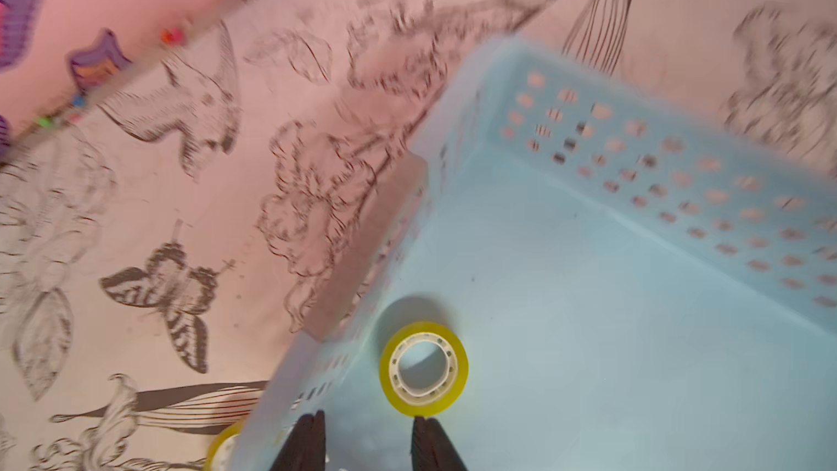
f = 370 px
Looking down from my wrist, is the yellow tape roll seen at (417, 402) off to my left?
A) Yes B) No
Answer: B) No
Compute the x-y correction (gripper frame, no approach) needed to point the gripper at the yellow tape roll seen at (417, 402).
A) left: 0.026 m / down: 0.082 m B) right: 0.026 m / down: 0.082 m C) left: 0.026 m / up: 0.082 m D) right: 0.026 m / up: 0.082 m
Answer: B) right: 0.026 m / down: 0.082 m
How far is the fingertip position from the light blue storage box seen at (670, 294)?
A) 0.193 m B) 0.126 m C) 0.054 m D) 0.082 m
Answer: A) 0.193 m
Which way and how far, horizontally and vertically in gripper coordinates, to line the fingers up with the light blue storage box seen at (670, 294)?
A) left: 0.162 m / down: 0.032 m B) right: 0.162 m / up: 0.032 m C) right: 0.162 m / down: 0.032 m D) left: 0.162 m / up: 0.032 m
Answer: C) right: 0.162 m / down: 0.032 m
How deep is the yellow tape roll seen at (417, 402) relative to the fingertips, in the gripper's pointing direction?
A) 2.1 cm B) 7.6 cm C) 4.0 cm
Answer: B) 7.6 cm
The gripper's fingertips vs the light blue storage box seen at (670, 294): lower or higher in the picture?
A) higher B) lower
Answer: B) lower
